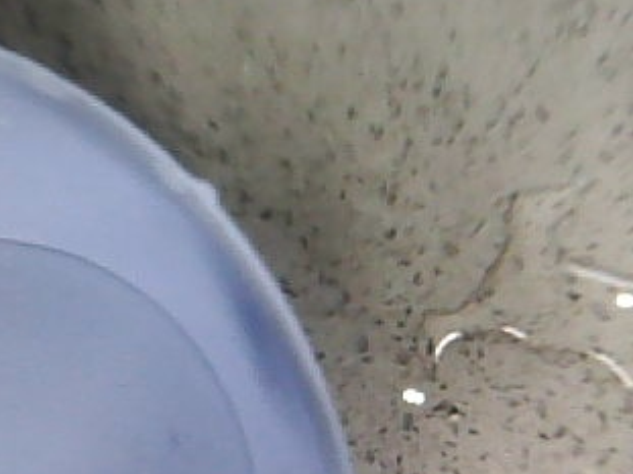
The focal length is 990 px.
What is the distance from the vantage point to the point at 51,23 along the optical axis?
204 mm

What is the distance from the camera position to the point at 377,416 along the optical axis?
18.9 centimetres

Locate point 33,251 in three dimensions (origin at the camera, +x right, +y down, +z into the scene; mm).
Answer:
(-55, 3, 193)

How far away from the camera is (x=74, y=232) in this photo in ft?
0.60

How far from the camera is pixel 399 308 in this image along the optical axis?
0.625ft

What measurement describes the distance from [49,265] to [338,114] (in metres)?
0.06

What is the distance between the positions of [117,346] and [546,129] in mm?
91

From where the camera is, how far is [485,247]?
0.624 ft

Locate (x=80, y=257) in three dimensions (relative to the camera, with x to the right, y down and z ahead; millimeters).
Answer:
(-45, 4, 189)

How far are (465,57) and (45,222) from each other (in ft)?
0.28

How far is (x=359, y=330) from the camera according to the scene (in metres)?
0.19

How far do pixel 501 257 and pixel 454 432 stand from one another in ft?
0.11

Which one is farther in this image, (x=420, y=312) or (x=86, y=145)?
(x=420, y=312)

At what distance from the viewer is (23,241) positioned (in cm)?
19.1

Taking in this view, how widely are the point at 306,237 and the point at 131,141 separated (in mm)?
74

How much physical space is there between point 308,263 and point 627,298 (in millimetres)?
60

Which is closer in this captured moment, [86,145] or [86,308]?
[86,145]

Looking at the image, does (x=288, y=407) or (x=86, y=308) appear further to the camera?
(x=86, y=308)

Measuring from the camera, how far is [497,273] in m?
0.19

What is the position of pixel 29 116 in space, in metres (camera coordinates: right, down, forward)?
(-0.040, -0.016, 0.140)

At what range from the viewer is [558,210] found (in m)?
0.19
